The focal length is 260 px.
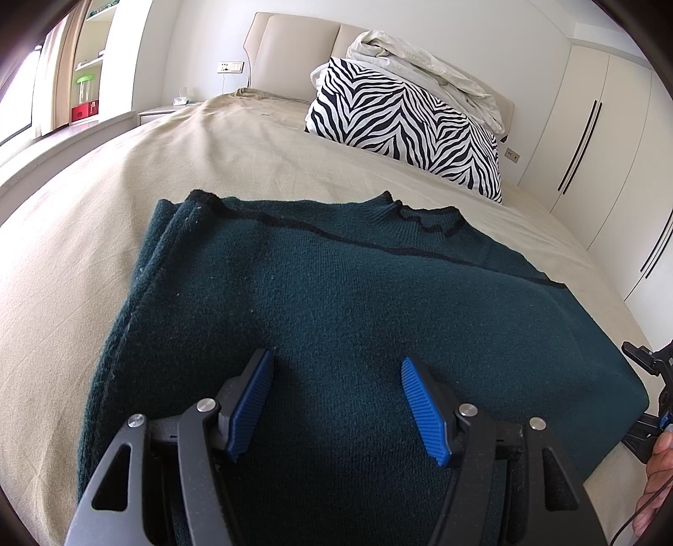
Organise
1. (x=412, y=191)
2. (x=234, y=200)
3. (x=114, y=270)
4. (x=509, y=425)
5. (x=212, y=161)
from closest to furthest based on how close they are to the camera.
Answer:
(x=509, y=425), (x=114, y=270), (x=234, y=200), (x=212, y=161), (x=412, y=191)

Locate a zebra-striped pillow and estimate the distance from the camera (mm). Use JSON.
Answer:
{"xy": [404, 122], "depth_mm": 505}

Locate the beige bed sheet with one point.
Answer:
(84, 261)

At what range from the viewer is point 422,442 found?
0.302 feet

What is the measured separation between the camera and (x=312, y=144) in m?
0.402

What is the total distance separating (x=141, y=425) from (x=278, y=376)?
5.9 centimetres

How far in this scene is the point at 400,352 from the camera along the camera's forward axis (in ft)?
0.399

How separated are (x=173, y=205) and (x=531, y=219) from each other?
32.30 inches

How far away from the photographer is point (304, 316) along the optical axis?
12.1cm

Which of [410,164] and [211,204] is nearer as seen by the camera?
[211,204]

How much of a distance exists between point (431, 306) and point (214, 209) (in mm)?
147

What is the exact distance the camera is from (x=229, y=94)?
88.8 centimetres

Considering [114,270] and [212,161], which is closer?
[114,270]

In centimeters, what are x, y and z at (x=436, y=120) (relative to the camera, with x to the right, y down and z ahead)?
(25.3, -43.6, 51.9)

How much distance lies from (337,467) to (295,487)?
0.059 ft

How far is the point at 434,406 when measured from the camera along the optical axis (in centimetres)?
7.5

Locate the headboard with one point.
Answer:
[295, 55]

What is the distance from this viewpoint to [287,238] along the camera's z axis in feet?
0.507

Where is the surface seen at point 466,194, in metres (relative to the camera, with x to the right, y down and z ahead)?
(0.277, -0.209, 0.478)

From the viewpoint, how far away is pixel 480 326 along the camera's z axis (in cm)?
14.6

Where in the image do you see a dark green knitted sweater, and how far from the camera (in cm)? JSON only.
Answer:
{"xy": [337, 294], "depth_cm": 13.3}
